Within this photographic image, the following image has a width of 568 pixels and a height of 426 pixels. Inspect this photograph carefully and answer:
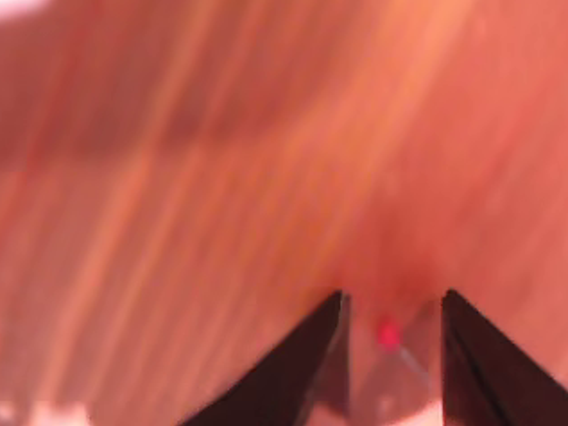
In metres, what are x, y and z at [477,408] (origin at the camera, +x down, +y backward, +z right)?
(0.024, -0.100, 0.024)

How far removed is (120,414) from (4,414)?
0.058ft

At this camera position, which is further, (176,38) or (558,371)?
(558,371)

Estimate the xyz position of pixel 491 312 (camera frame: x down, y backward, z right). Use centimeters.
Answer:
(1.7, -13.5, 3.5)

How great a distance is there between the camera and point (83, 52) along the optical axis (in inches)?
4.69

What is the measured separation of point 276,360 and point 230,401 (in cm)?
1.1

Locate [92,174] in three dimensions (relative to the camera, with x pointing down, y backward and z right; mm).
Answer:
(-6, -125, -28)

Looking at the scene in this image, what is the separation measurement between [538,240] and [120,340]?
69 mm

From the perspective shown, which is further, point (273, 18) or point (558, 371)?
point (558, 371)

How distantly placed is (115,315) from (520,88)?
0.073 m

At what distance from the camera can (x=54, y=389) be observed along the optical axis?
0.452 ft

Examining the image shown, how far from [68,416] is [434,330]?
0.061 meters

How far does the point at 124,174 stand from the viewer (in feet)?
0.412

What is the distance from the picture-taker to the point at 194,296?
133 millimetres

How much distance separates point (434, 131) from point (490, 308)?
0.107 feet

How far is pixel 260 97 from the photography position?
122mm

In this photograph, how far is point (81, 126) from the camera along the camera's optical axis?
4.84 inches

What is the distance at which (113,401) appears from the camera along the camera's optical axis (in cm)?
13.9

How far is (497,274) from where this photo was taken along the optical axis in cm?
13.3

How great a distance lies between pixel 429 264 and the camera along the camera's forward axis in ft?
0.432
